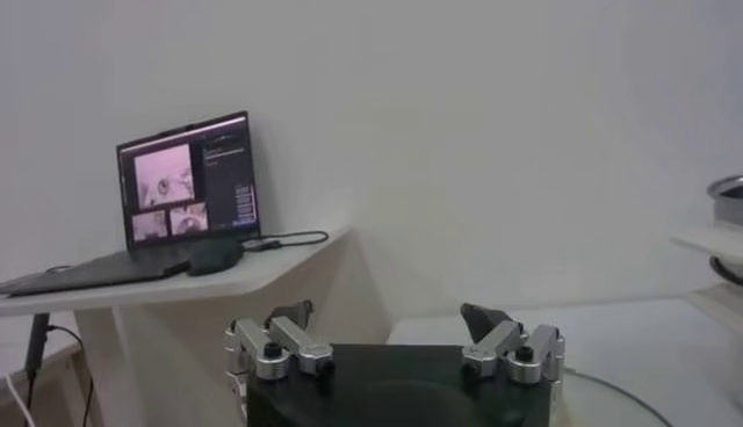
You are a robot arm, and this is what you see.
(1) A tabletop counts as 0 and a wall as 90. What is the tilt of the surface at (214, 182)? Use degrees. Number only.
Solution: 81
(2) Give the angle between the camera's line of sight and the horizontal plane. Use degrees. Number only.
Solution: 8
